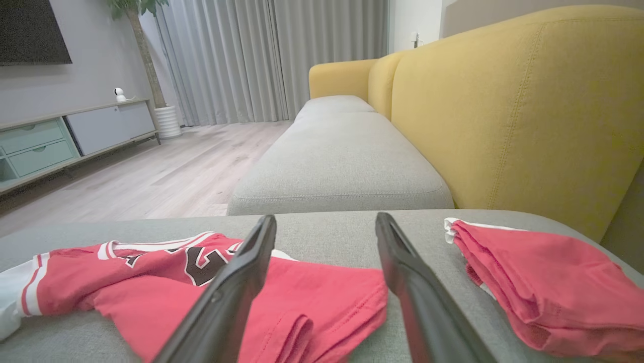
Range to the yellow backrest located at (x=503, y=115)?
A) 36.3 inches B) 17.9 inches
B
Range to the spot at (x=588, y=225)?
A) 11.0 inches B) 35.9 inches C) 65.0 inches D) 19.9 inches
D
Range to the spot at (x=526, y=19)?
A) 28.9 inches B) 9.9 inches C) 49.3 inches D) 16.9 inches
D
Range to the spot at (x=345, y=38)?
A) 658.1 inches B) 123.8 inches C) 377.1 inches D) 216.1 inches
B
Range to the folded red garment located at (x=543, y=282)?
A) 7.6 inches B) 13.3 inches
A
